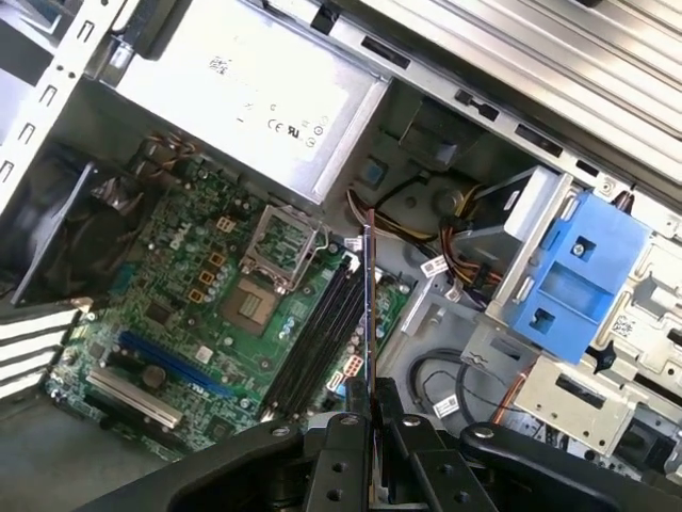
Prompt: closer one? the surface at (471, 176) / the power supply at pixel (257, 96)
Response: The power supply at pixel (257, 96) is nearer the lens.

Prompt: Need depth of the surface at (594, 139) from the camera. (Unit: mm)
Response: 213mm or so.

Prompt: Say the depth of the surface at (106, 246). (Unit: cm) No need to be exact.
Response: About 29cm from the camera.

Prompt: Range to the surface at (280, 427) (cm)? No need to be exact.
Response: 11cm.

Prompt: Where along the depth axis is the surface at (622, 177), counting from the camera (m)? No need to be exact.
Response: That's 0.22m.

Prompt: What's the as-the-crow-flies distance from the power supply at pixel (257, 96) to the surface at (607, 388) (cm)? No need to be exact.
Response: Straight line: 25cm.

